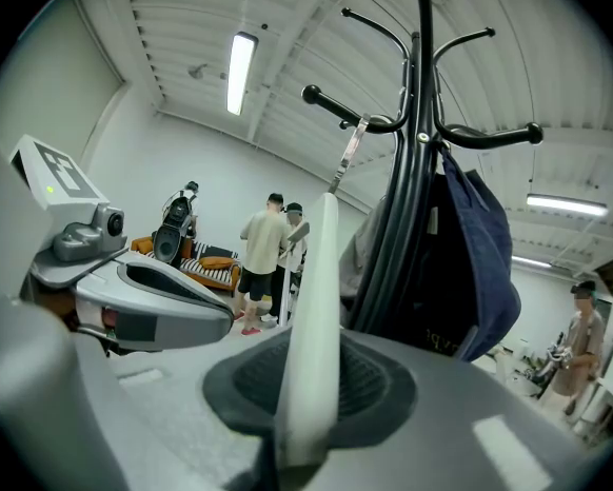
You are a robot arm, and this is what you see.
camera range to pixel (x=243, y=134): 2.5m
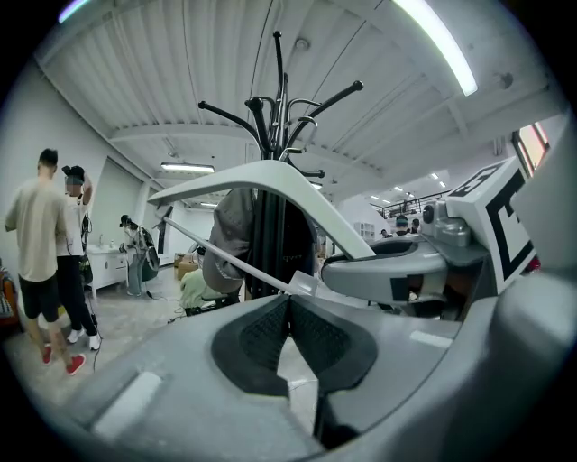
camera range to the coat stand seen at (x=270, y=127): 0.3m
